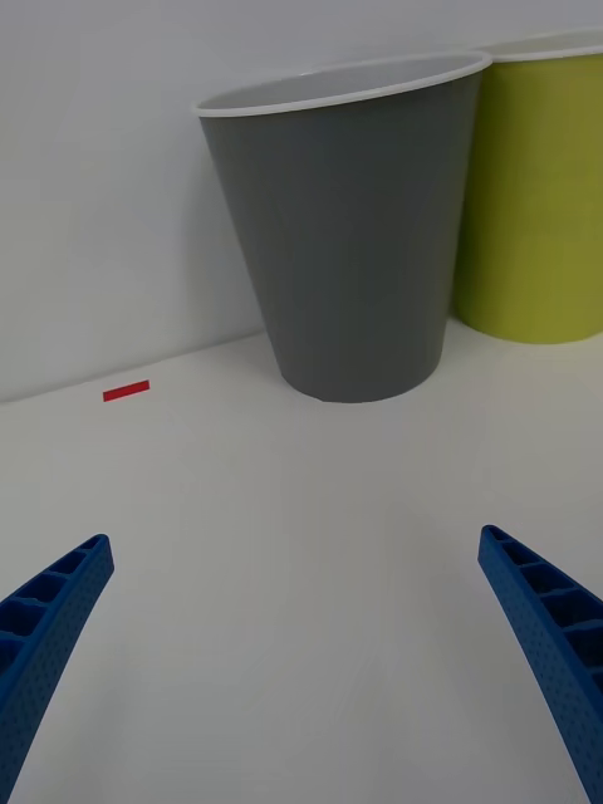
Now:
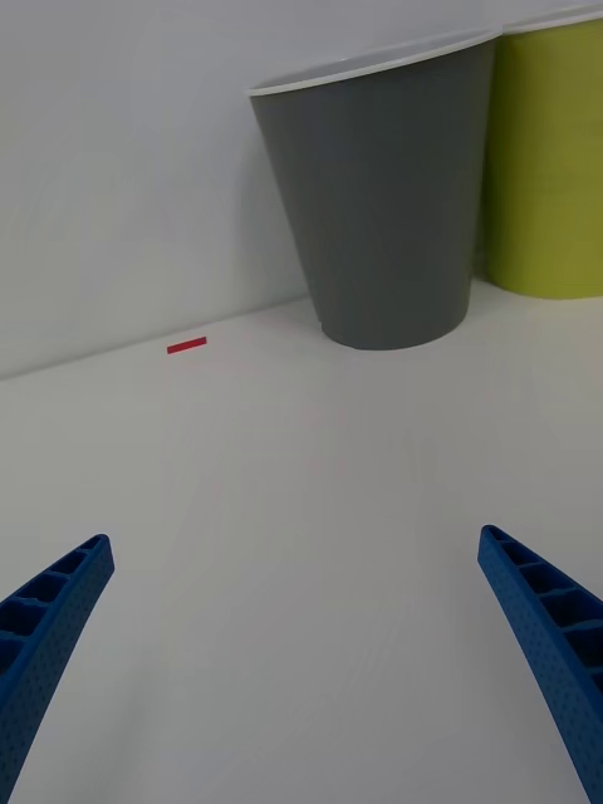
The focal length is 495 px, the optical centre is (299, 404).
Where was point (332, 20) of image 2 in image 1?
[292, 30]
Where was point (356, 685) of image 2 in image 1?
out of view
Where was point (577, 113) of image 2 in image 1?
[564, 154]
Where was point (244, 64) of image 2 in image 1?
[190, 73]
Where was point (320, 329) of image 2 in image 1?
[279, 374]
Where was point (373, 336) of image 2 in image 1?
[341, 387]
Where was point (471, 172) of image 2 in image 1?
[453, 214]
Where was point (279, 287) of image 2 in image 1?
[231, 321]
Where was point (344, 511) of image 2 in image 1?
[321, 627]
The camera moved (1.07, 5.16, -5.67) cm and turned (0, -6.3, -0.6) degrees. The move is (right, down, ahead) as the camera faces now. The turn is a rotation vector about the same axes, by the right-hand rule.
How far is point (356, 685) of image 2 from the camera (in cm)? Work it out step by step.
In image 1: out of view, so can't triangulate
Depth by eye ≈ 23.2 cm
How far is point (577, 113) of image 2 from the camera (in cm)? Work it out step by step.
In image 1: (564, 154)
Lens distortion: small
Corrected for the turn = (564, 154) rotated by (0, 6.3, 0.6) degrees = (642, 140)
Parallax in x = 642 − 577 = 65 px
Pixels from centre = 642 − 299 = 343 px
Depth = (focal length × move right − pixels from centre × move ahead) / parallax = (495 × 1.07 − 343 × (-5.67)) / 65 = (529.65 − (-1944.81)) / 65 = 2474.46 / 65 = 38.1 cm
